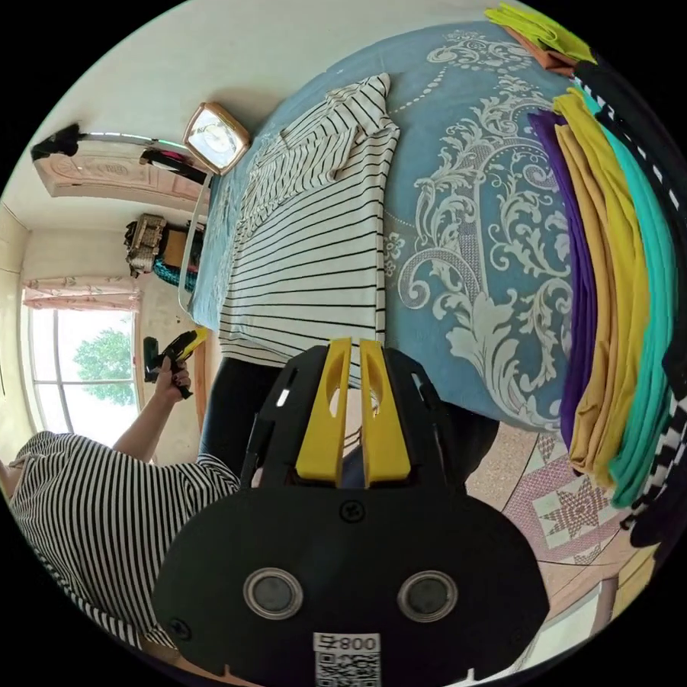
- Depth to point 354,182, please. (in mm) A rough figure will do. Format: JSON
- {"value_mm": 329}
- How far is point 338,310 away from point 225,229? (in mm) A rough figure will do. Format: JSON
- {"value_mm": 969}
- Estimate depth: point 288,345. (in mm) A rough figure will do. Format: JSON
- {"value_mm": 447}
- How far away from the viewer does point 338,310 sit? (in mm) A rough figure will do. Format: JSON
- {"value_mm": 350}
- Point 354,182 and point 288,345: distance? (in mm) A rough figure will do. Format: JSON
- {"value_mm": 349}
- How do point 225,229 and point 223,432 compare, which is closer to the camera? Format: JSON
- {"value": "point 223,432"}
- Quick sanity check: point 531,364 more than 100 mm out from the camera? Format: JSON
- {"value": true}
